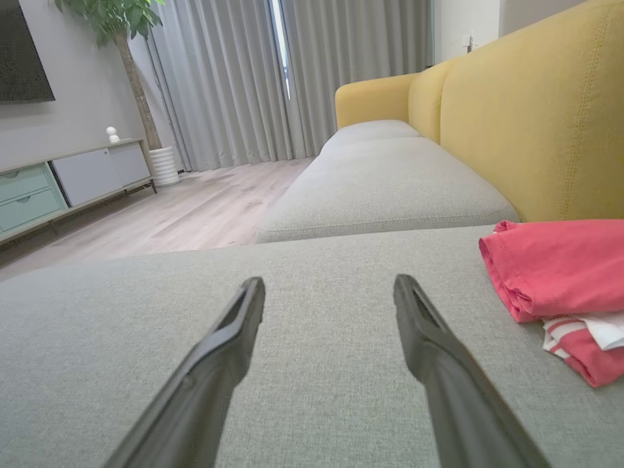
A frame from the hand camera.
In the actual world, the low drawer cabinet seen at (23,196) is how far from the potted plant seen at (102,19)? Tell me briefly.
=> Best guess: 5.9 ft.
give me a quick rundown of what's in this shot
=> A living room seen from a gripper over a grey couch seat, with folded pink fabric on the right, a yellow backrest, grey curtains, a plant and a low cabinet in the background.
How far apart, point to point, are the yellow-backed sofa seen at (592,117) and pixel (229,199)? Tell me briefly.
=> Approximately 7.2 ft.
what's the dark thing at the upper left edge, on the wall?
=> It looks like a wall-mounted TV screen.
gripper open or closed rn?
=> The gripper is open.
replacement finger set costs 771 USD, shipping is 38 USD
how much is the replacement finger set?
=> 771 USD
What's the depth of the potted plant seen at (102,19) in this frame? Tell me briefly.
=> The depth is 9.2 ft.
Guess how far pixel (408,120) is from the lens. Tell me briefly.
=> Pixel (408,120) sits about 8.6 ft away.
